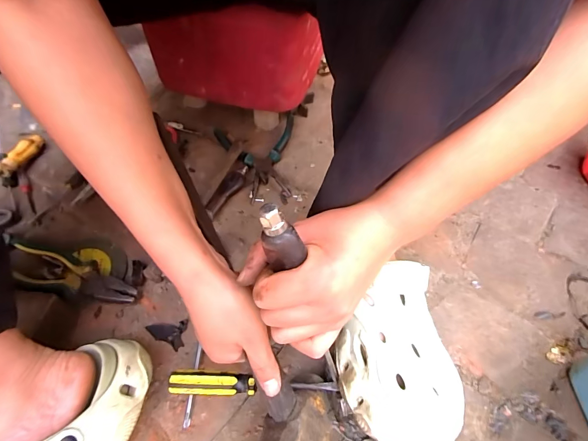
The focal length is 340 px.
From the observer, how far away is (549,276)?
47.5 centimetres

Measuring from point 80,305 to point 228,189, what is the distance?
246 millimetres

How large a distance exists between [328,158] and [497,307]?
13.21 inches

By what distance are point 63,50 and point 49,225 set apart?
0.359 meters

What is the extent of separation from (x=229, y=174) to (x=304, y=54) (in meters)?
0.218

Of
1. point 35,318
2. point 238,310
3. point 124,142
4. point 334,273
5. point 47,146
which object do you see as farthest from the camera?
point 47,146

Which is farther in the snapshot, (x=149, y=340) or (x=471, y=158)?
(x=149, y=340)

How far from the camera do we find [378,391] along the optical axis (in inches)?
11.27

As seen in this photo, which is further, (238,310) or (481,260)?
(481,260)

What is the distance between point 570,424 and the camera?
0.365 metres

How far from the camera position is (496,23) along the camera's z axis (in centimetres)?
16.3

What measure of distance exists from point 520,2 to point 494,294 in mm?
392

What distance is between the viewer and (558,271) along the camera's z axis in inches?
18.82

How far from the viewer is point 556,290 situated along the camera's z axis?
46.0 centimetres

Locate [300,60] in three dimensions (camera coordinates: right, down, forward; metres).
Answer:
(0.010, -0.244, 0.517)

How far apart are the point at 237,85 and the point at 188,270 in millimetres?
378

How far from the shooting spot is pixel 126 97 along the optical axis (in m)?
0.243

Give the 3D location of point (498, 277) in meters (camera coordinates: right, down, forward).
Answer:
(0.285, 0.079, 0.470)

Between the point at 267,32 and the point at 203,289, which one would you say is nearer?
the point at 203,289

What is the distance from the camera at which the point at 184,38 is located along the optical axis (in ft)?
1.677

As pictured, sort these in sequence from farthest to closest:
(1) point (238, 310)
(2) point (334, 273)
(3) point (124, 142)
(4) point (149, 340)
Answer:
1. (4) point (149, 340)
2. (1) point (238, 310)
3. (3) point (124, 142)
4. (2) point (334, 273)

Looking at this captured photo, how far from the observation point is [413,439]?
0.269m

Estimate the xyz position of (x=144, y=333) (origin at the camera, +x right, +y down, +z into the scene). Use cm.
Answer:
(-17.8, 13.4, 40.5)
